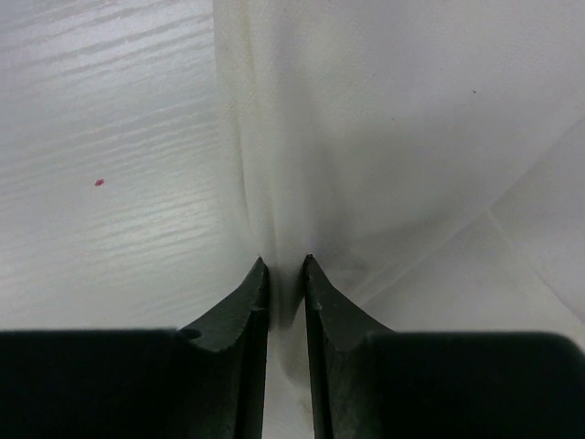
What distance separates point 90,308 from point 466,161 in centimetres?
16.9

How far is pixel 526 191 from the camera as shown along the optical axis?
15.1 centimetres

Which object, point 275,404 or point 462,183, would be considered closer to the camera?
point 462,183

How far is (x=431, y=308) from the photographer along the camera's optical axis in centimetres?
16.4

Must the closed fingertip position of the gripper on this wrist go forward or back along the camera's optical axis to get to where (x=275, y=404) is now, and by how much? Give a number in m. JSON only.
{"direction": "forward", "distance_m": 0.025}

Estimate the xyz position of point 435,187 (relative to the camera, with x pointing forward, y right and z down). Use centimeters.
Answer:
(14.5, 5.9, -1.4)

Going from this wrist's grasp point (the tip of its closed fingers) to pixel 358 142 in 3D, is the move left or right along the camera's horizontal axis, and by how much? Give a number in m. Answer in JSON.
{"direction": "right", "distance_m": 0.028}

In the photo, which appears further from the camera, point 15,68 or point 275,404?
point 275,404

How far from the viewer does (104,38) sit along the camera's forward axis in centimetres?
12.2

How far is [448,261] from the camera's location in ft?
0.518

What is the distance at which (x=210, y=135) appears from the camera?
134 mm

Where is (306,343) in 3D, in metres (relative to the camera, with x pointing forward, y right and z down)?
(0.162, 0.007, 0.056)

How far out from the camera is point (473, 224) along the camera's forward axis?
0.503ft

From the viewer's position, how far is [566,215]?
15.4 centimetres

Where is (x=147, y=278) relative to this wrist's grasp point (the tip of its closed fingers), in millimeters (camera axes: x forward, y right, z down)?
(1, -58, 4)

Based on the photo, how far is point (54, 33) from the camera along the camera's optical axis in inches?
4.74

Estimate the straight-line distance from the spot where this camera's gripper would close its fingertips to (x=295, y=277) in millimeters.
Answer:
5

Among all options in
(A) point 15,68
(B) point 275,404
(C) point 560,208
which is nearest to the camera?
(A) point 15,68

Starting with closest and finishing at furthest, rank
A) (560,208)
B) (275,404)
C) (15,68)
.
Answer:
(15,68) < (560,208) < (275,404)

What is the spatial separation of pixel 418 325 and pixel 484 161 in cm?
7.8

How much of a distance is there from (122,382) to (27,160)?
13.3 centimetres

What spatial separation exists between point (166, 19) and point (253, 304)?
0.328ft

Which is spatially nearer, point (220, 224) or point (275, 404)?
point (220, 224)

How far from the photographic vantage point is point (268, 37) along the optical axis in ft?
0.410

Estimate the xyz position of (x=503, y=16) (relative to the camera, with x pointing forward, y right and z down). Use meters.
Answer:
(0.127, 0.077, -0.074)

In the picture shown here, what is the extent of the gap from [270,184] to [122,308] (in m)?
0.084

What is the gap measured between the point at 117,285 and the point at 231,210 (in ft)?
0.193
